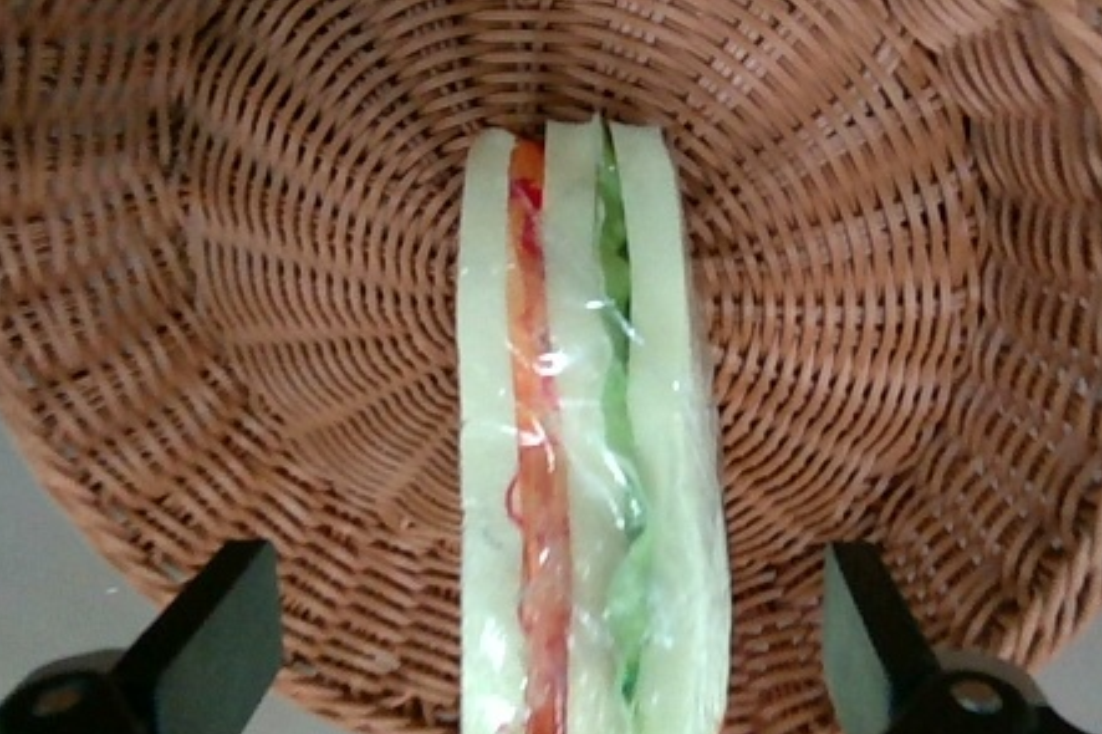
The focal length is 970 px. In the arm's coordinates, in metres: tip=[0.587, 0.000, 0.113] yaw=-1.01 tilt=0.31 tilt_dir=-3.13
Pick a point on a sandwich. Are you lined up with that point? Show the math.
Sandwich: at (575, 511)
Spot straight below the gripper: (595, 445)
Gap right in the image ~ -0.002 m
Gap up in the image ~ -0.011 m
Image right, in the arm's axes = (cos(yaw), sin(yaw)) = (cos(-1.01), sin(-1.01)) = (0.532, -0.847)
Image up, in the arm's axes = (-sin(yaw), cos(yaw)) = (0.847, 0.532)
Move = gap right * image right + gap up * image up = -0.002 * (0.532, -0.847) + (-0.011) * (0.847, 0.532) = (-0.010, -0.004) m
Goal = tip + move = (0.587, 0.000) + (-0.010, -0.004) = (0.577, -0.004) m
Length of the move = sqrt((-0.010)**2 + (-0.004)**2) = 0.011 m
Lined up (within 0.02 m)? 0.011 < 0.02, so yes
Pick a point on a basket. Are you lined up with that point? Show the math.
Basket: at (277, 138)
Spot straight below the gripper: (595, 445)
Gap right in the image ~ -0.095 m
Gap up in the image ~ 0.039 m
Image right, in the arm's axes = (cos(yaw), sin(yaw)) = (cos(-1.01), sin(-1.01)) = (0.532, -0.847)
Image up, in the arm's axes = (-sin(yaw), cos(yaw)) = (0.847, 0.532)
Move = gap right * image right + gap up * image up = -0.095 * (0.532, -0.847) + 0.039 * (0.847, 0.532) = (-0.018, 0.101) m
Goal = tip + move = (0.587, 0.000) + (-0.018, 0.101) = (0.569, 0.101) m
Length of the move = sqrt((-0.018)**2 + 0.101**2) = 0.103 m
Lined up (within 0.02 m)? 0.103 >= 0.02, so no
